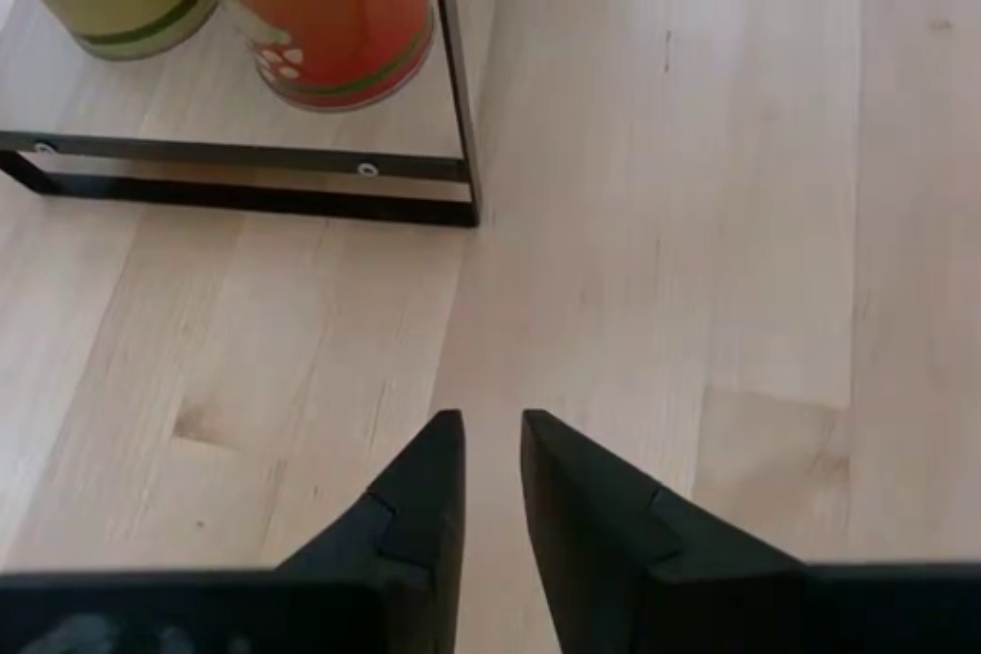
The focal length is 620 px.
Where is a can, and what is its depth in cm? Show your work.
Location: (339, 48)
Edges: (253, 55), (426, 55)
Size in pixels = 426 - 253 = 173 px
Physical size ≈ 5.7 cm
Depth = focal length · physical size / size in pixels = 620 · 5.7 / 173 = 20.4 cm
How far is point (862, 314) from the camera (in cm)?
21.5
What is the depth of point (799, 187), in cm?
23.2
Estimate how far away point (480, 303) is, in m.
0.233
